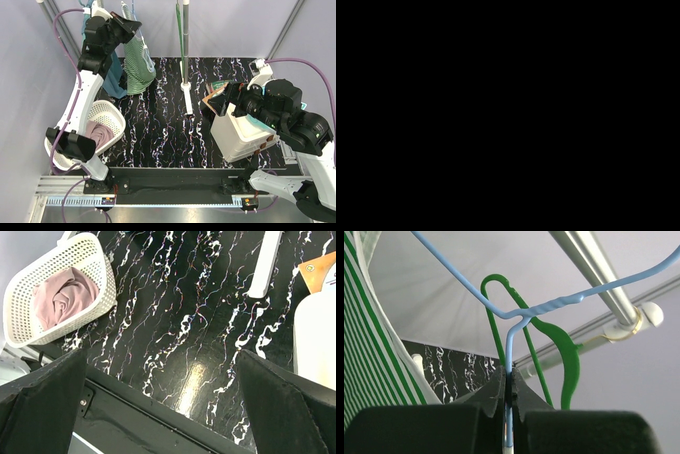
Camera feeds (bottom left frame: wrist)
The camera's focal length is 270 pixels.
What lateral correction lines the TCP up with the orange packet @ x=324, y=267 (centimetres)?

right 27.9

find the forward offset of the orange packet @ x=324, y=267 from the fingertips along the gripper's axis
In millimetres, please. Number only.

279

